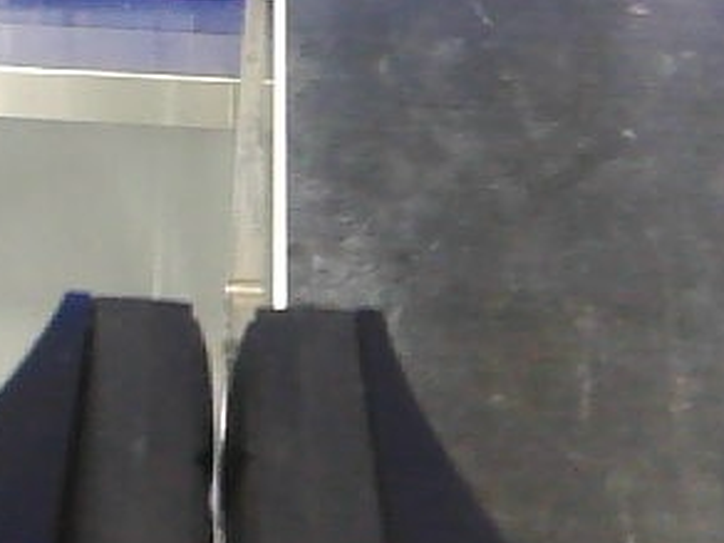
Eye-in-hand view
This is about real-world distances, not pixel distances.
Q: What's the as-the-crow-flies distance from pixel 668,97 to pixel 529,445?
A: approx. 3.9 inches
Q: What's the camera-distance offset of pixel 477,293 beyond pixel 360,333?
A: approx. 6.4 inches
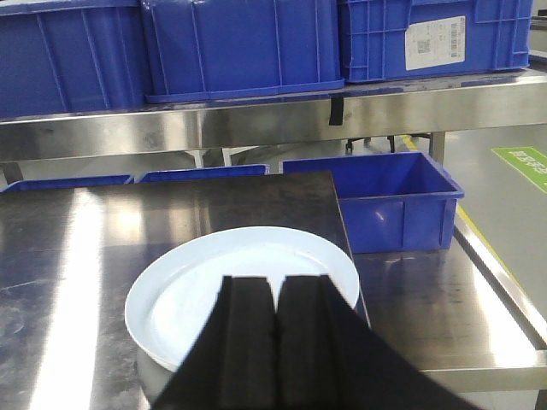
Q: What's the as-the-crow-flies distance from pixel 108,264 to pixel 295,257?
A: approx. 7.4 inches
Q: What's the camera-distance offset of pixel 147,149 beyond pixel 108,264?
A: approx. 7.3 inches
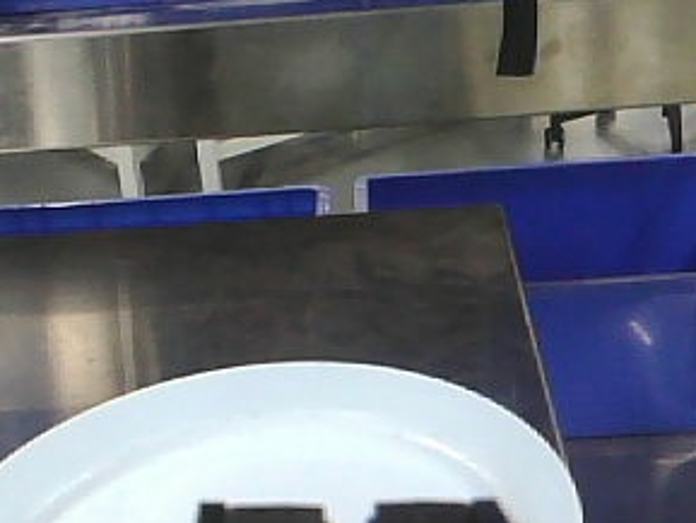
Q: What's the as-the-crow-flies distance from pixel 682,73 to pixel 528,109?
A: approx. 3.0 inches
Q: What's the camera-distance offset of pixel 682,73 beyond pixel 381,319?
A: approx. 3.1 inches
